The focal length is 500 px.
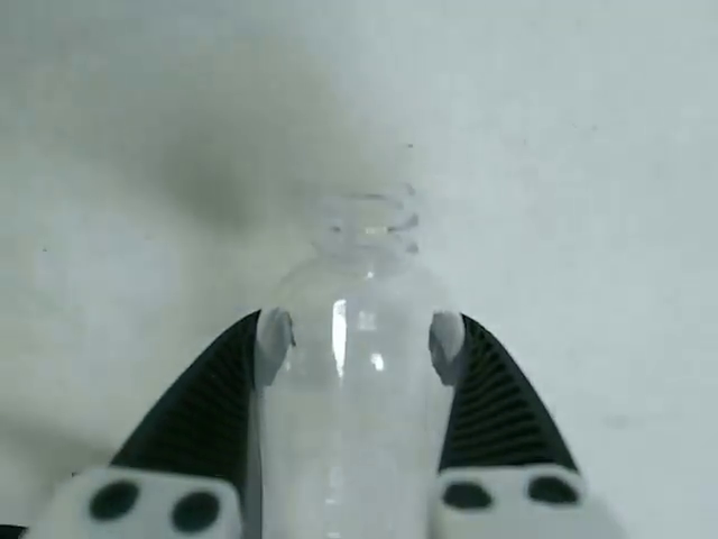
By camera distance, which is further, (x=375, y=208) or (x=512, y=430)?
(x=375, y=208)

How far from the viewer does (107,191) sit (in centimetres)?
14.6

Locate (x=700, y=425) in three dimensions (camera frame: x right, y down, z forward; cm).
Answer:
(10.7, 5.0, 16.3)

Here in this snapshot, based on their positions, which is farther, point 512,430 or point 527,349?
point 527,349

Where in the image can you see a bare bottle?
(356, 404)

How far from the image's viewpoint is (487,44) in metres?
0.115

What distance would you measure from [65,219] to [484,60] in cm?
12.7

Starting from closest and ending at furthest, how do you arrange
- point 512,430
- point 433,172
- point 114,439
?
point 512,430 → point 433,172 → point 114,439

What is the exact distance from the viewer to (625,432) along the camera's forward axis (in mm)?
168

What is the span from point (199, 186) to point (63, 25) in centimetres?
4.9

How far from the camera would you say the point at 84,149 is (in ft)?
0.460

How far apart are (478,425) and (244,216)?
87mm

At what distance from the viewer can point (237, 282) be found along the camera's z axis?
0.515 ft

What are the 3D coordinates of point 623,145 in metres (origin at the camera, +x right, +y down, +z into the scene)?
(0.062, -0.030, 0.123)

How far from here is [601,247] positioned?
13.6 cm

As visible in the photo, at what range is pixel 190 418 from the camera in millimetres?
94

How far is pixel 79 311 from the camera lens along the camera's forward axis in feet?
0.561
